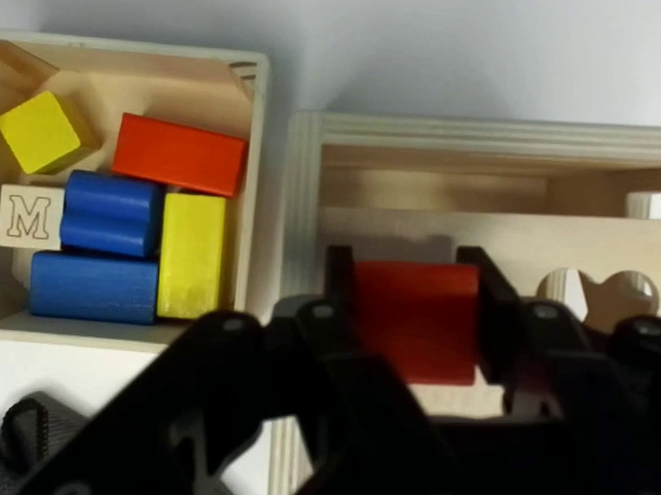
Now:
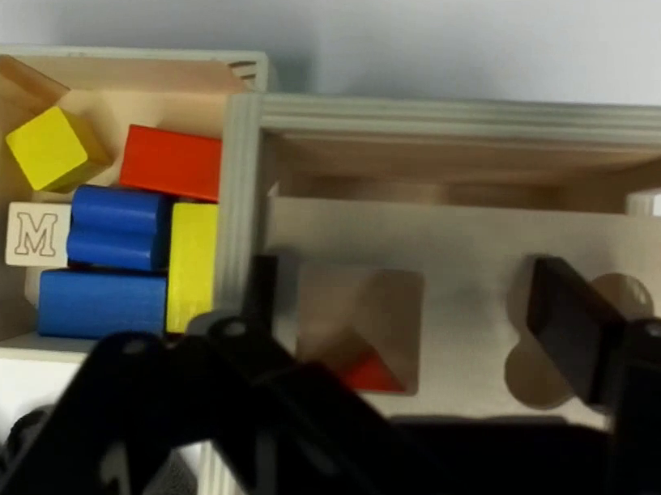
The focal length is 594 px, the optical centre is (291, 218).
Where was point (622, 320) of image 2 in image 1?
on the gripper
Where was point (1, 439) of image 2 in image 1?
out of view
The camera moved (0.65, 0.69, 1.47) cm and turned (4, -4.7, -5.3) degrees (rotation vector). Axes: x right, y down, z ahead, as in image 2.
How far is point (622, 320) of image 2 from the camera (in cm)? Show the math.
Same point in image 1: it moves with the camera, so can't triangulate
Depth ≈ 12.5 cm
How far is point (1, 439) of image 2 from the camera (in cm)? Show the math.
Same point in image 1: out of view, so can't triangulate
Depth ≈ 30.6 cm
